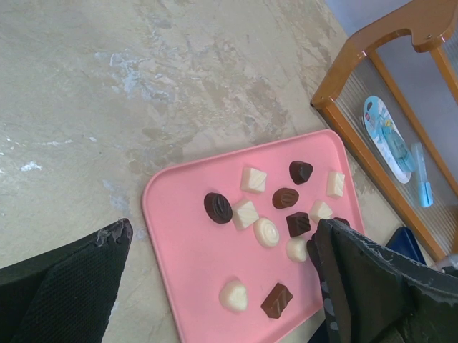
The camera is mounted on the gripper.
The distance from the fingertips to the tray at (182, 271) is 18 cm.
